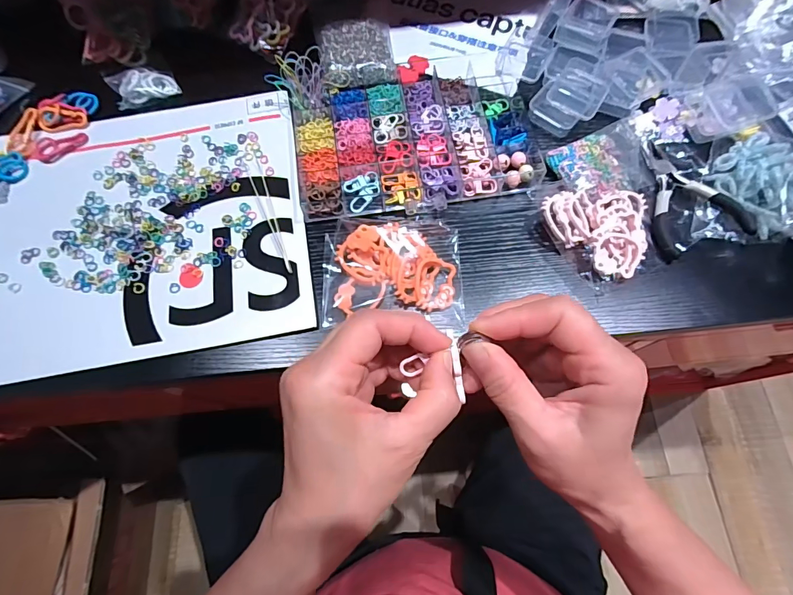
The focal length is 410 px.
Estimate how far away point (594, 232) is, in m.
0.326
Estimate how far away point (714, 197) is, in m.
0.341
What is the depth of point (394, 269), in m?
0.318
